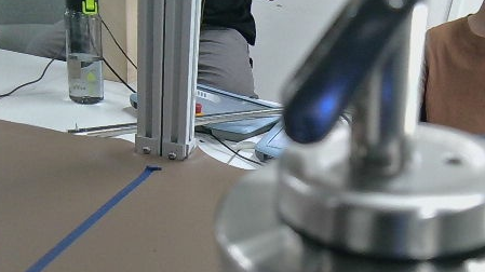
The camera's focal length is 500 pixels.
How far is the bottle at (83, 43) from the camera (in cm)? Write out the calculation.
Physical size ~ 7.1 cm
Edges: (65, 44), (101, 43)
Size in the image = sqrt((101 - 65)**2 + (44 - 43)**2) = 36 px
Depth = focal length * physical size / size in the image = 500 * 7.1 / 36 = 98.6 cm
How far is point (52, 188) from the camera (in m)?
0.52
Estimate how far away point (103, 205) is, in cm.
50.2
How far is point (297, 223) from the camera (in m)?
0.21
